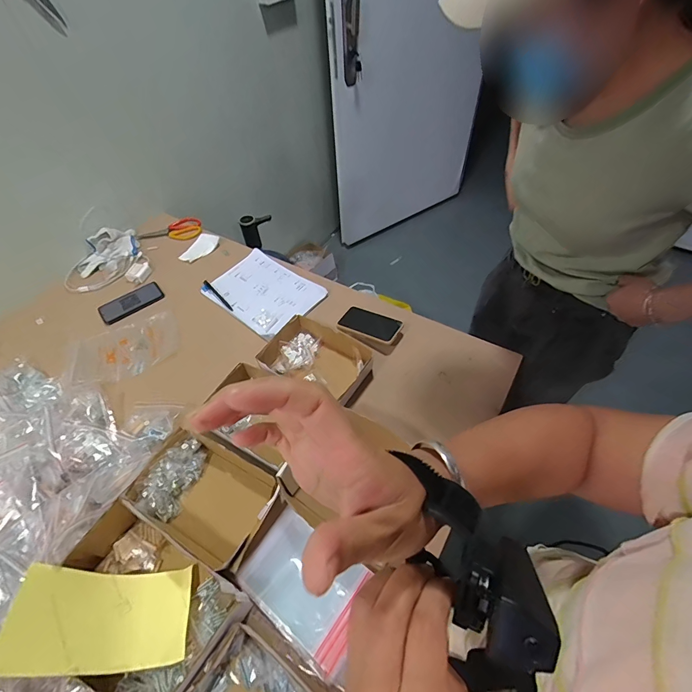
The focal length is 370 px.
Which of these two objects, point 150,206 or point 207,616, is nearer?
point 207,616

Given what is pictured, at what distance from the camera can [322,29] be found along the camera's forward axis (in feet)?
4.21

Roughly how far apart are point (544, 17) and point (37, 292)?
1272 mm

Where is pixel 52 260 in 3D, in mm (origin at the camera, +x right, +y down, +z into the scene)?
(-812, -237, 1024)

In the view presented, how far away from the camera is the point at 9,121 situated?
2.796ft

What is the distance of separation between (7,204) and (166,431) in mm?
728

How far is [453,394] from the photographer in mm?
797

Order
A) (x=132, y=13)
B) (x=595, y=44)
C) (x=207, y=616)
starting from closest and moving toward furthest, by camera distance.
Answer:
(x=595, y=44) < (x=207, y=616) < (x=132, y=13)

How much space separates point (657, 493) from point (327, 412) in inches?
10.42

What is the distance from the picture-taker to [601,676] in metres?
0.21

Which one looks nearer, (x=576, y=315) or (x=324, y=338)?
(x=576, y=315)

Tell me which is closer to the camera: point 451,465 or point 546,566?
point 451,465

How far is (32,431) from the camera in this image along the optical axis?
26.76 inches

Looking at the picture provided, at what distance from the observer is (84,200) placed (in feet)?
3.32

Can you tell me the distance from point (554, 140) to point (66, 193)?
114.3 cm

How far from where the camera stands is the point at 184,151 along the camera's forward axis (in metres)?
1.48

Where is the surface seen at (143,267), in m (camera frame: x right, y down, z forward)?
(-0.573, -0.221, 1.045)

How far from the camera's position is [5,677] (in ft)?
1.46

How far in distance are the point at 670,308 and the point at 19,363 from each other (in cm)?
128.1

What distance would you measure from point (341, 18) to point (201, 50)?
49.1 centimetres

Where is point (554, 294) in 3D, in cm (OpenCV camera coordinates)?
(38.8, -9.5, 68.8)

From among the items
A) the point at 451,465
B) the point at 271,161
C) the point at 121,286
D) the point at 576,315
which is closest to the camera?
the point at 451,465

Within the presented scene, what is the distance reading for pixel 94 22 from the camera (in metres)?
1.13
